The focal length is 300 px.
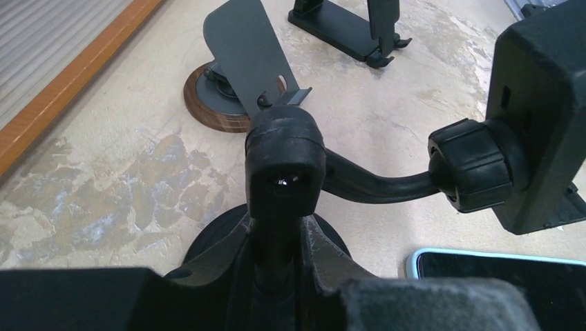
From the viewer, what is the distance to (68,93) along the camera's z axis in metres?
0.226

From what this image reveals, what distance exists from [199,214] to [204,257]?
129 millimetres

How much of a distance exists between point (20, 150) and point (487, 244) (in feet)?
1.137

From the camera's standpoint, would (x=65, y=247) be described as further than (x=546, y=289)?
No

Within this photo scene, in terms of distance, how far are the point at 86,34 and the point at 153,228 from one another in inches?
9.04

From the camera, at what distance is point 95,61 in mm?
247

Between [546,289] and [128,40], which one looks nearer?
[546,289]

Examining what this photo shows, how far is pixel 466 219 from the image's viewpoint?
0.799 ft

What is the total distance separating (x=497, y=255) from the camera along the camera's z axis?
216 mm

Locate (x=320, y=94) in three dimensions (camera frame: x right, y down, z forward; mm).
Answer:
(23, -75, 300)

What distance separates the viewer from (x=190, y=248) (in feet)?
0.633

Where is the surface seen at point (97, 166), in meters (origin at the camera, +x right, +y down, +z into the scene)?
(-0.149, -0.001, 0.220)

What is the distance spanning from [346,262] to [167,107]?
0.233m

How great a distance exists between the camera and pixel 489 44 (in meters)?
0.408

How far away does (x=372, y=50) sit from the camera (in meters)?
0.338

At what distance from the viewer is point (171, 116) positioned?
256mm
